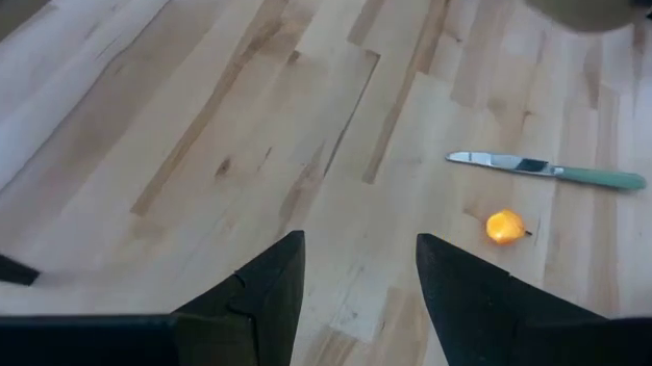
Q: So how far away from us is the spot at pixel (195,330) in this picture?
A: 39 millimeters
Q: What depth would a depth sensor at the camera report for the spot at pixel (601,102)?
A: 405 millimeters
Q: Where along the depth axis is the spot at pixel (372,45), counting from the camera?
A: 383 millimeters
Q: The spot at pixel (280,186) is how far from the camera?
A: 300 millimeters
Q: Is the spot at pixel (217,50) nearer to the camera than the spot at pixel (56,205), or the other way round?
A: the spot at pixel (56,205)
Q: Compute the depth of the spot at pixel (480,76) in camera coordinates.
A: 391 millimeters
Q: Tell me how far it is between the spot at pixel (56,205) and the spot at pixel (601,102).
A: 579 millimeters
